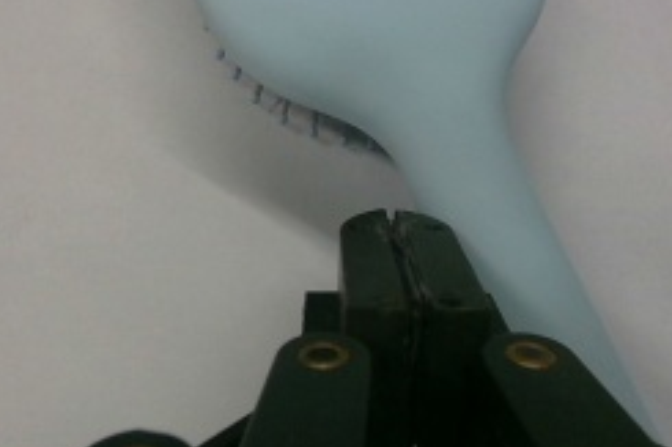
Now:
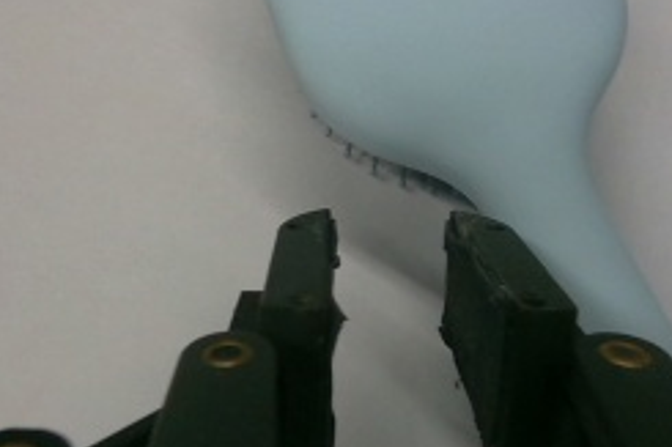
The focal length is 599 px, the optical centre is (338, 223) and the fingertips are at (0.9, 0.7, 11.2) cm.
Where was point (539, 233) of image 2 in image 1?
[456, 189]
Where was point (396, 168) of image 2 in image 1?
[309, 115]
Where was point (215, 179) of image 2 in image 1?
[115, 127]
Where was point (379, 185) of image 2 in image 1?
[293, 135]
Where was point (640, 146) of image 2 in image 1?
[557, 102]
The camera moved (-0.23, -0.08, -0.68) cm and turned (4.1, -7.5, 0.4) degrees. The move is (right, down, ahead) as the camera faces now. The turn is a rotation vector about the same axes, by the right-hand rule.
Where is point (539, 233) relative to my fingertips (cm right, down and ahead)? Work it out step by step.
Match in image 1: (456, 189)
Lens distortion: small
Without the rotation = (456, 189) rotated by (-4.1, 7.5, -0.4) degrees = (540, 230)
Disparity in y = 230 - 233 = -3 px, too small to triangulate
Depth ≈ 10.5 cm
Right of the camera = (x - centre x) · depth / focal length = (539 - 338) · 10.5 / 599 = 3.5 cm
Down from the camera = (y - centre y) · depth / focal length = (233 - 223) · 10.5 / 599 = 0.2 cm
Offset = (right, down, depth) - fingertips = (3.5, 0.2, 10.5) - (0.9, 0.7, 11.2) = (2.6, -0.5, -0.7) cm
Between the fingers? maybe
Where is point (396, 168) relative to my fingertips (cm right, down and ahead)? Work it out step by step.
Match in image 1: (309, 115)
Lens distortion: small
Without the rotation = (309, 115) rotated by (-4.1, 7.5, -0.4) degrees = (387, 159)
Disparity in x = 387 - 396 = -9 px, too small to triangulate
Depth ≈ 14.8 cm
Right of the camera = (x - centre x) · depth / focal length = (396 - 338) · 14.8 / 599 = 1.4 cm
Down from the camera = (y - centre y) · depth / focal length = (168 - 223) · 14.8 / 599 = -1.4 cm
Offset = (right, down, depth) - fingertips = (1.4, -1.4, 14.8) - (0.9, 0.7, 11.2) = (0.5, -2.1, 3.6) cm
Between the fingers? no
